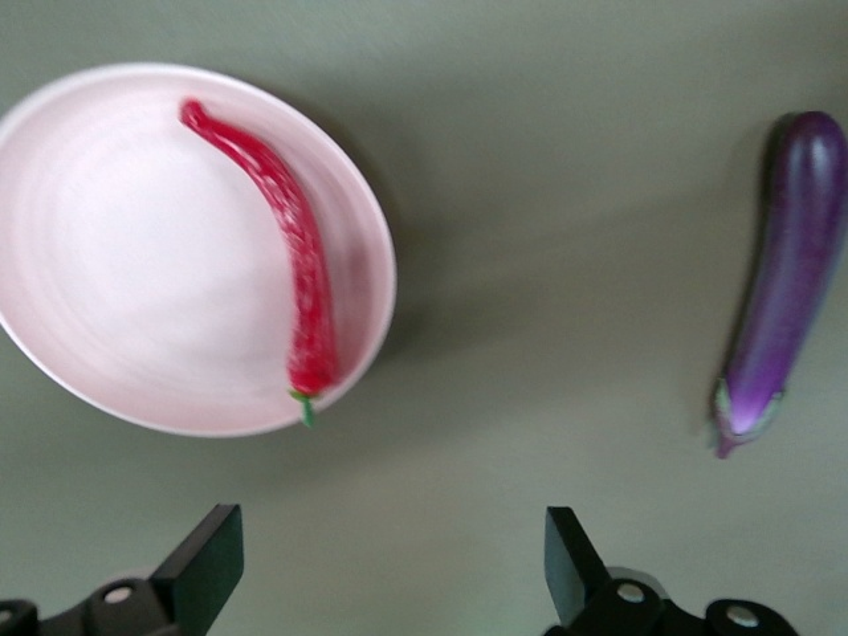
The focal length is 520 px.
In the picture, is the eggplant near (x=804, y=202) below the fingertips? No.
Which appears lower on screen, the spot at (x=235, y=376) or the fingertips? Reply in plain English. The fingertips are lower in the photo.
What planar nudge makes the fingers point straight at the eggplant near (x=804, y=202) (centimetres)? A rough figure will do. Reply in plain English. Move 22 cm to the right and 12 cm up.
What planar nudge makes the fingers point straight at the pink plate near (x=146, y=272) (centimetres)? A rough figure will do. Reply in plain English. Move 14 cm to the left and 8 cm up.
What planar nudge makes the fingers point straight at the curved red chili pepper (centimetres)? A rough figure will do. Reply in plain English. Move 5 cm to the left and 3 cm up.
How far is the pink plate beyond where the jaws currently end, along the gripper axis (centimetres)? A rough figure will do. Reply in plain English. The pink plate is 12 cm ahead.
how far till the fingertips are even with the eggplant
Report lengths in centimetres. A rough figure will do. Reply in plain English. Approx. 13 cm.
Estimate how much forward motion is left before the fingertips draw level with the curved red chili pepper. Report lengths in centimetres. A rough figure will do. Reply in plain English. That'd be 13 cm.
